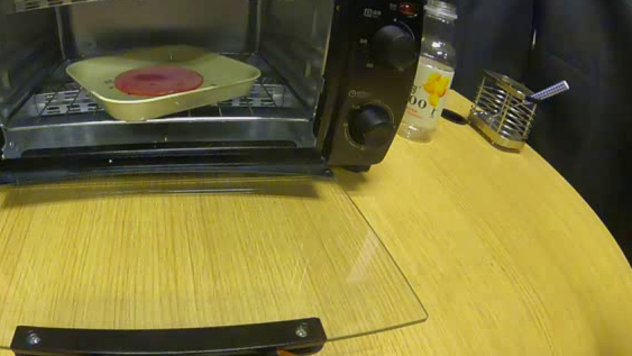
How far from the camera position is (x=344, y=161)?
0.298 metres

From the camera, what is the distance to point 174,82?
286 mm

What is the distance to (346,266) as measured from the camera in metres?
0.239

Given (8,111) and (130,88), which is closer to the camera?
(8,111)

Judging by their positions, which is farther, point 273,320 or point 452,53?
point 452,53

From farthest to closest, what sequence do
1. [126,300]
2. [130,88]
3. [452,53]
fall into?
[452,53], [130,88], [126,300]

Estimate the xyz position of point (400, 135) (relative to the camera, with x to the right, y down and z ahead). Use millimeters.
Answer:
(107, -59, 434)

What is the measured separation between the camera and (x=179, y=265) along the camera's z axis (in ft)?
0.667

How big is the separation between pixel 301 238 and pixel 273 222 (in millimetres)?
25

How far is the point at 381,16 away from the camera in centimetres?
22.9

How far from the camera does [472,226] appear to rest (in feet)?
1.051

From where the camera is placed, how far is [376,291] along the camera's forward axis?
0.745 feet

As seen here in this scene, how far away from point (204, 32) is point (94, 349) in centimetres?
46.7

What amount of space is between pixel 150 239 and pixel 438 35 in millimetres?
385

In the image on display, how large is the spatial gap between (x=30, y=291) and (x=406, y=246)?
0.267 metres

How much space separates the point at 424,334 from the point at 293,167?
0.563 feet

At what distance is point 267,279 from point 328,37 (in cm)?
19.2

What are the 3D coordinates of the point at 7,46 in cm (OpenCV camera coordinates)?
(-22.8, -13.2, 18.9)

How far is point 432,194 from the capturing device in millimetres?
344

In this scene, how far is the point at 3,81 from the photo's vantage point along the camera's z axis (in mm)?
190

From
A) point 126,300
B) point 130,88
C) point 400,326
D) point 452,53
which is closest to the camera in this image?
point 126,300

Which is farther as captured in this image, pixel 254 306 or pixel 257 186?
pixel 257 186

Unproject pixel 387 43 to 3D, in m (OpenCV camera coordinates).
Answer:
(0.058, -0.105, 0.235)
